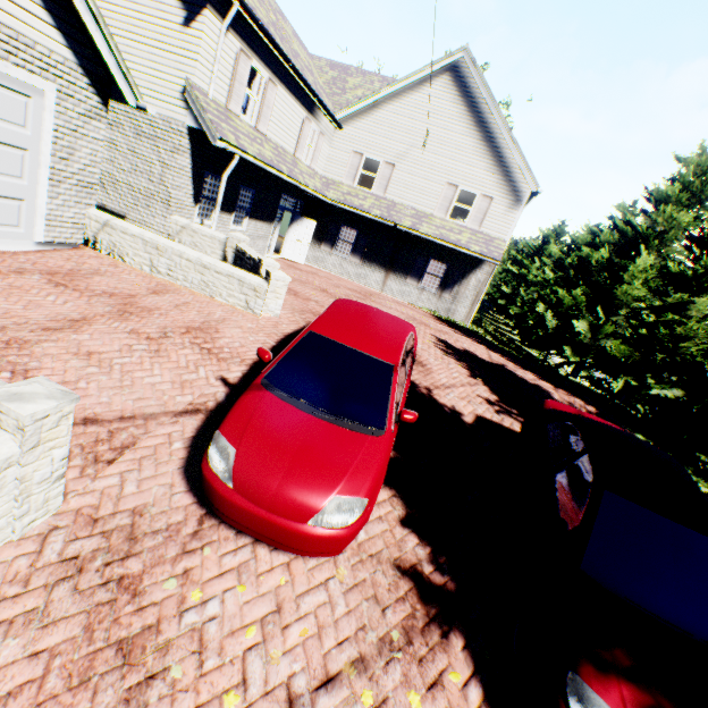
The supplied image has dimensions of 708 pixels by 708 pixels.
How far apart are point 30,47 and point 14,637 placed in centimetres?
874

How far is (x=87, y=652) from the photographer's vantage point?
2.72 meters

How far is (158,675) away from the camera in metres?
2.73

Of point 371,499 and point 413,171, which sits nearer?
point 371,499

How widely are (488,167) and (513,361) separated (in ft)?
32.4

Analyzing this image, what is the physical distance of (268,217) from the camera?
1575 cm

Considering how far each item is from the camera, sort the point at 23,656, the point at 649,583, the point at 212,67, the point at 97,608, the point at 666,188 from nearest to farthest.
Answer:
the point at 23,656 → the point at 97,608 → the point at 649,583 → the point at 212,67 → the point at 666,188

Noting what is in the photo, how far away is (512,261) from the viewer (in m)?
54.8

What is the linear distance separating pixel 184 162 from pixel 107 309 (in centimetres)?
616

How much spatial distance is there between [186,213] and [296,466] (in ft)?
34.1

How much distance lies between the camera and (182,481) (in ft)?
13.6

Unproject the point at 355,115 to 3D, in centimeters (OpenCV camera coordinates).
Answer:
(9, -1184, 1787)

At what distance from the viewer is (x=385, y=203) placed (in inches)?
712

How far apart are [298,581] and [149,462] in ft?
7.14

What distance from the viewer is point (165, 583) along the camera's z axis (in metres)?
3.25

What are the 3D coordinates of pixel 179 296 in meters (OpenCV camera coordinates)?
(-3.70, -1.22, 7.69)

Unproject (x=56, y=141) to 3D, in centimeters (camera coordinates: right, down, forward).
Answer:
(-591, -422, 713)

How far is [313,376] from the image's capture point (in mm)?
4488

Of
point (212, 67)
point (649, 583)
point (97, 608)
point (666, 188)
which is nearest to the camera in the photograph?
point (97, 608)

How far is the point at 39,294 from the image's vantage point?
6114 millimetres

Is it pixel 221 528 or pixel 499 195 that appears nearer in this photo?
pixel 221 528

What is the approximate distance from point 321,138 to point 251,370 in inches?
595

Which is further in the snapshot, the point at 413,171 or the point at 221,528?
the point at 413,171
